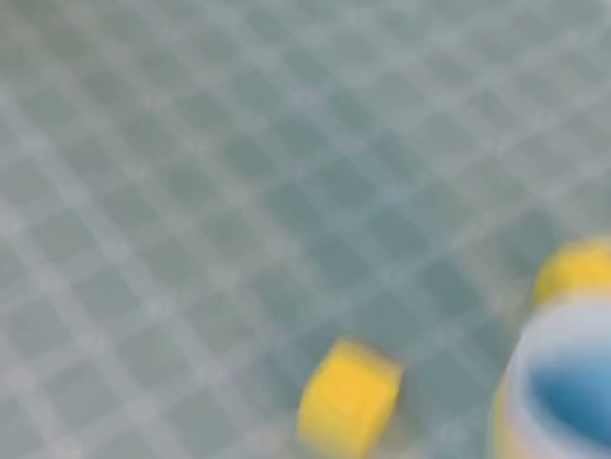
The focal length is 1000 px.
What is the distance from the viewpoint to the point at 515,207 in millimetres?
598

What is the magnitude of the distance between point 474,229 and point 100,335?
0.22m

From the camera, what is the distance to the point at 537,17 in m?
0.71

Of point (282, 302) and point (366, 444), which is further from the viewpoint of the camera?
point (282, 302)

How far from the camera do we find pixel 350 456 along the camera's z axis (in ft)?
1.59

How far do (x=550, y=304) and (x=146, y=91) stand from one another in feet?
0.93

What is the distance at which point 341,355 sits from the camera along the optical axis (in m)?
0.48

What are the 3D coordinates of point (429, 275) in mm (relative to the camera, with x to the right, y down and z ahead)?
(70, 26, 562)

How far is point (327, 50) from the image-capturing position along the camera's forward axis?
670 mm

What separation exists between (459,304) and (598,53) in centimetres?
24.2

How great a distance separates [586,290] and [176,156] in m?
0.25

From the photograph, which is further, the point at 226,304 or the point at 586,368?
the point at 226,304

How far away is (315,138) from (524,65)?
161mm

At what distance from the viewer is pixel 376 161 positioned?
2.013ft

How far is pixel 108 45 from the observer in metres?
0.66

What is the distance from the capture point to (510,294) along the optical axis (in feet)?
1.83

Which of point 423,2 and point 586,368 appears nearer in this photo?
point 586,368

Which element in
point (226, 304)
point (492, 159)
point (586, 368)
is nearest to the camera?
point (586, 368)

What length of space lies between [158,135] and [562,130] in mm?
256

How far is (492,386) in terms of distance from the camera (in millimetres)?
518

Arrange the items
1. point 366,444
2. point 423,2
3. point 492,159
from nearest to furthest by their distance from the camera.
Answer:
point 366,444, point 492,159, point 423,2

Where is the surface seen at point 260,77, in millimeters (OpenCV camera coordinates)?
(-29, -98, 650)

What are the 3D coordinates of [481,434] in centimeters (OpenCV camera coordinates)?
(8.9, 10.4, 50.1)
